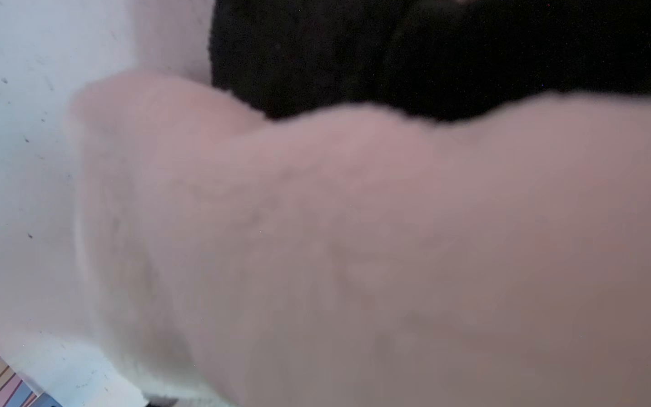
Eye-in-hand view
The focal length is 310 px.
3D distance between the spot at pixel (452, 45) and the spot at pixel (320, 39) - 2.9 centimetres
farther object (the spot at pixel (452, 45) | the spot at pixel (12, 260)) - the spot at pixel (12, 260)
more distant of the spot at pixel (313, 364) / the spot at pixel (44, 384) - the spot at pixel (44, 384)
